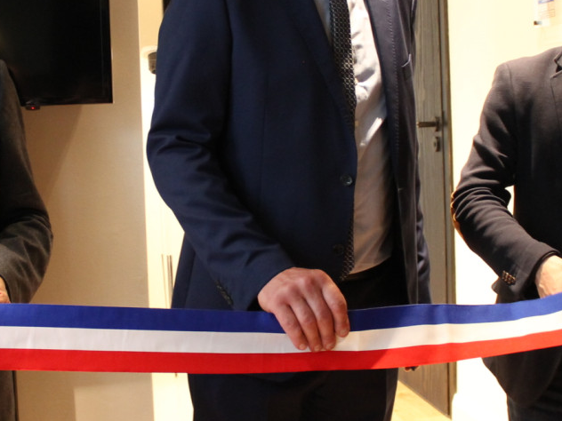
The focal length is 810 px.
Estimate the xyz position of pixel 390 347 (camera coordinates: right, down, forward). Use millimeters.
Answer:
(198, 248, 1527)

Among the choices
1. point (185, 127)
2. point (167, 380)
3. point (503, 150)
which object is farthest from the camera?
point (167, 380)

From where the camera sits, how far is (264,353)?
146 cm

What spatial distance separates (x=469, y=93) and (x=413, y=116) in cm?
231

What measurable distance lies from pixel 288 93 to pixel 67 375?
120cm

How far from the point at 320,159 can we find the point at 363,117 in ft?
0.50

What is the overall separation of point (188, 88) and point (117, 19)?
0.86 metres

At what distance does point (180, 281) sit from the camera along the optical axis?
5.30 ft

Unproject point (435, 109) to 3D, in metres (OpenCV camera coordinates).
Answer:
(0.79, -0.53, 4.22)

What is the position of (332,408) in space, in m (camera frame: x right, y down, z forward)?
(0.09, 0.37, 1.57)

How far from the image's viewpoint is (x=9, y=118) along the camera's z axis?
166cm

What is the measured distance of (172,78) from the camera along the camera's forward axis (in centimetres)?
144

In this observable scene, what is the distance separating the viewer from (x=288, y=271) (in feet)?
4.29

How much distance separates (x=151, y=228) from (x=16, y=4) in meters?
2.11

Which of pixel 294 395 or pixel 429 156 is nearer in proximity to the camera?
pixel 294 395

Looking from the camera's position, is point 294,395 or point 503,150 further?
point 503,150

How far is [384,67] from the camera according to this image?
62.5 inches

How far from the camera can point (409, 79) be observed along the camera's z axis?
1.65 metres

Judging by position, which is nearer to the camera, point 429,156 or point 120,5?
point 120,5

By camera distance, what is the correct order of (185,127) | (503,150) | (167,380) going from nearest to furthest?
(185,127) < (503,150) < (167,380)

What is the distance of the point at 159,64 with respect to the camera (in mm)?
1466

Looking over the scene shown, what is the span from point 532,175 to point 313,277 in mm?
800

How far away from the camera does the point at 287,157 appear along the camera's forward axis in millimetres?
1467
